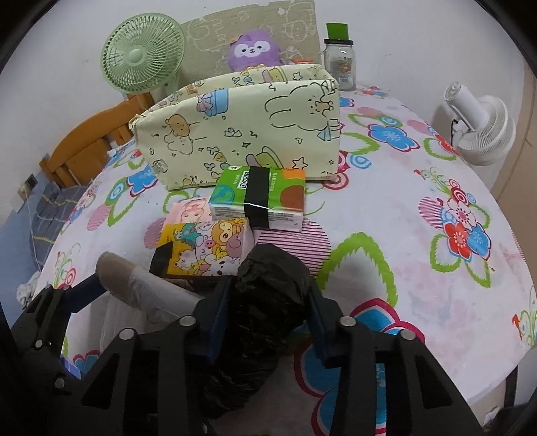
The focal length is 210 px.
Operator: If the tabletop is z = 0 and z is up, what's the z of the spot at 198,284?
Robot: 1.9 cm
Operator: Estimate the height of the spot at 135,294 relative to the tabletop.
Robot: 3.3 cm
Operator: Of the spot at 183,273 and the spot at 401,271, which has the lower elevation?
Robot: the spot at 401,271
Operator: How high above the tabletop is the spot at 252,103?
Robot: 8.7 cm
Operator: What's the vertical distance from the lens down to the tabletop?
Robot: 13.2 cm
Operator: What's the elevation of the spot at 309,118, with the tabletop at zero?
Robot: 7.0 cm
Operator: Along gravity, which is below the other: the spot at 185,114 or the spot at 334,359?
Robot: the spot at 334,359
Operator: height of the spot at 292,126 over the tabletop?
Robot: 6.4 cm
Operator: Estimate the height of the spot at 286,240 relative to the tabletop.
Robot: 0.0 cm
